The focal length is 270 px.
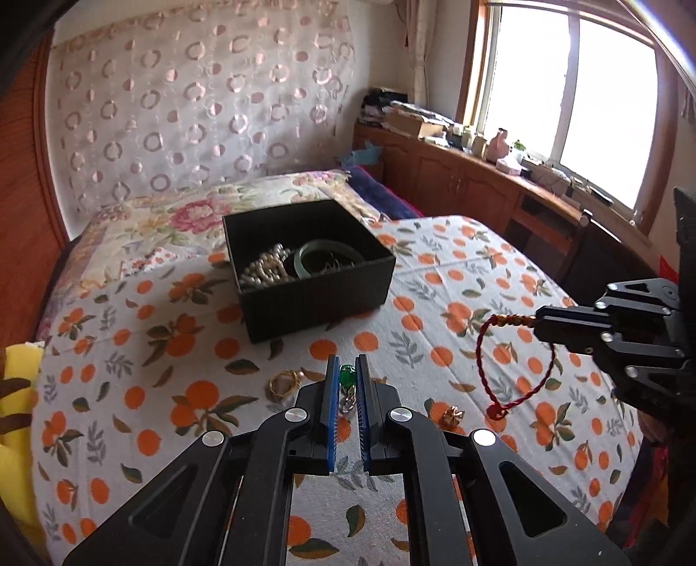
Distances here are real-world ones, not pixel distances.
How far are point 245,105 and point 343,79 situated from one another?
0.797m

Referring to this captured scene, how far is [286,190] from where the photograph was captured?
1.119 metres

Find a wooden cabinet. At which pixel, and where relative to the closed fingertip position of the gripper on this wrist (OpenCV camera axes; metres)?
(470, 183), offset (0.679, -0.659, 1.149)

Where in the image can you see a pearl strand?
(266, 270)

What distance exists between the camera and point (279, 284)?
0.580 ft

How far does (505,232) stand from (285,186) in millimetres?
1134

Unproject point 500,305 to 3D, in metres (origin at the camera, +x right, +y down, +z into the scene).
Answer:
(0.177, 0.011, 0.276)

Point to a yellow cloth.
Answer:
(17,396)

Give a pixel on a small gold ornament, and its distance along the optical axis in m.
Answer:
[453,416], 0.171 m

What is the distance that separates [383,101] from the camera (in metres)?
1.663

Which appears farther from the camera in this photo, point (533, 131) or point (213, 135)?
point (213, 135)

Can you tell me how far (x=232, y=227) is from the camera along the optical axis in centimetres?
25.0

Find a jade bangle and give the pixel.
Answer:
(329, 257)

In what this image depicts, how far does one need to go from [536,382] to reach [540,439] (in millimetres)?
60

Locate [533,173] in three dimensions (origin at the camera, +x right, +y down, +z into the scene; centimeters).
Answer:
(112.3, -74.0, 120.8)

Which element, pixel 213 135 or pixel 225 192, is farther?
pixel 213 135

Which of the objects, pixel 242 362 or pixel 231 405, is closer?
pixel 231 405

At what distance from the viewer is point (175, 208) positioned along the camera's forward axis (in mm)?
949

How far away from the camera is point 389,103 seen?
65.31 inches

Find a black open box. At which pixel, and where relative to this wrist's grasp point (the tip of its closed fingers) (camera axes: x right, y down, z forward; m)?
(313, 288), offset (-0.024, -0.041, 0.063)

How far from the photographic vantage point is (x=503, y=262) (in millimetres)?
348

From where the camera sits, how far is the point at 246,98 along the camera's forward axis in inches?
55.49

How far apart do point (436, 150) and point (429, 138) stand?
161 mm
